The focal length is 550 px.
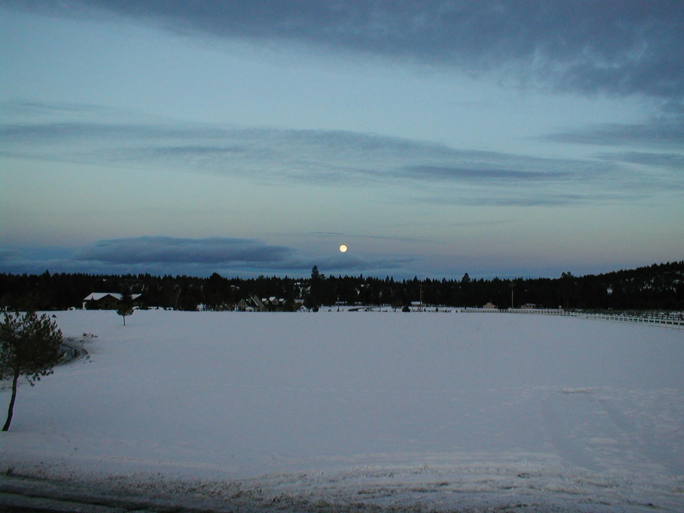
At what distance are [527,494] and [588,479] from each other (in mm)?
1821

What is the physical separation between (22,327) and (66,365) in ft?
32.2

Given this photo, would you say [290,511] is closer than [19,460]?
Yes

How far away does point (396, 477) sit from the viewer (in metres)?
10.4

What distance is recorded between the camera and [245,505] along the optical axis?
28.9 feet

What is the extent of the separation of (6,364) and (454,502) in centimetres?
1289

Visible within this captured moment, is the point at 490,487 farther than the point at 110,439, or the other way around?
the point at 110,439

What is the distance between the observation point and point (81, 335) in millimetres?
45812

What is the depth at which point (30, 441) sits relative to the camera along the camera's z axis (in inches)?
523

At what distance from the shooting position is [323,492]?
955 cm

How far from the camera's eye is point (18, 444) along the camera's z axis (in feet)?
42.1

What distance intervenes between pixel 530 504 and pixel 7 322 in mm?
14081

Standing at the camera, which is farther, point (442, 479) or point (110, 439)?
point (110, 439)

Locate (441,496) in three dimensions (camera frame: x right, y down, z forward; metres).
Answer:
(1.68, 4.07, 9.22)

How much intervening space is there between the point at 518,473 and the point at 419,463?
2006mm

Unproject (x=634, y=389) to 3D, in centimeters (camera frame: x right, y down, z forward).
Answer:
(1048, 478, 1955)

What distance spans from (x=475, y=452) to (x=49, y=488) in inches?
338

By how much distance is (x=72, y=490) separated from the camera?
940cm

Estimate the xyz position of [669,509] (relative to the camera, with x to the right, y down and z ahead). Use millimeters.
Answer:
(5265, 4063, 8758)

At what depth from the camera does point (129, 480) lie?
1012cm

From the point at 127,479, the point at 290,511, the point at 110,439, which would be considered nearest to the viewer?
the point at 290,511

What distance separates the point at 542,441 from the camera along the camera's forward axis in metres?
13.2

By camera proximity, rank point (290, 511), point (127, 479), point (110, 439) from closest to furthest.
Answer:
point (290, 511) < point (127, 479) < point (110, 439)
